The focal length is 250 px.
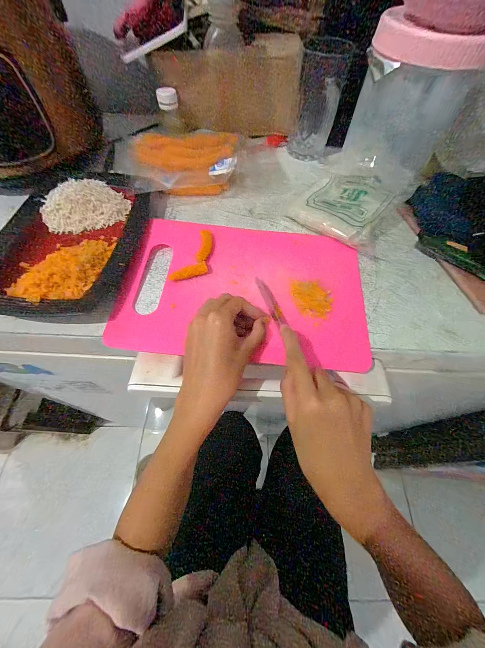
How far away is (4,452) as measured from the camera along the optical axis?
3.201ft

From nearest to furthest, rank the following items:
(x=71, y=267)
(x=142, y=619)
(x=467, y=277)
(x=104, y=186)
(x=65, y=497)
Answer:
(x=142, y=619) → (x=71, y=267) → (x=467, y=277) → (x=104, y=186) → (x=65, y=497)

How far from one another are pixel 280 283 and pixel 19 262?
1.071 feet

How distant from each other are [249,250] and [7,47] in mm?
387

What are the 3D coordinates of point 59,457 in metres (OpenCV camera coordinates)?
(-0.738, 0.537, 1.017)

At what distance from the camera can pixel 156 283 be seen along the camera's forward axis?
0.316 metres

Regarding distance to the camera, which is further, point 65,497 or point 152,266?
point 65,497

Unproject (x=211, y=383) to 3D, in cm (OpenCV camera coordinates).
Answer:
(-2.7, 5.3, 22.4)

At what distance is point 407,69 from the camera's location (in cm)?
28.7

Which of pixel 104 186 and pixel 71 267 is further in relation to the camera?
pixel 104 186

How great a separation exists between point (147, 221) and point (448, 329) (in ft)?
1.314

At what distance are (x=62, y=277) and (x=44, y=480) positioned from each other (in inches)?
43.92

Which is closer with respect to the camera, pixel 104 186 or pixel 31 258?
pixel 31 258

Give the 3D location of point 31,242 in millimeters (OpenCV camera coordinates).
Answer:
(-276, -107, 330)

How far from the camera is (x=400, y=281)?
325mm

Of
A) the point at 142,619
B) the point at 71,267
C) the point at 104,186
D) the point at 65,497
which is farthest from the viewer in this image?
the point at 65,497

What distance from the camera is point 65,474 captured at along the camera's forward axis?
1.014m

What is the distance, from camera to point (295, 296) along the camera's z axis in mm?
305

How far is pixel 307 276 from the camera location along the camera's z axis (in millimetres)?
317

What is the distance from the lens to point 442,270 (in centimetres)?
33.4

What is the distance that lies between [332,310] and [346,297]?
2.7 centimetres

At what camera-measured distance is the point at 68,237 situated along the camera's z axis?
1.143ft

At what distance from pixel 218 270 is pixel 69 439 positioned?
3.638 ft
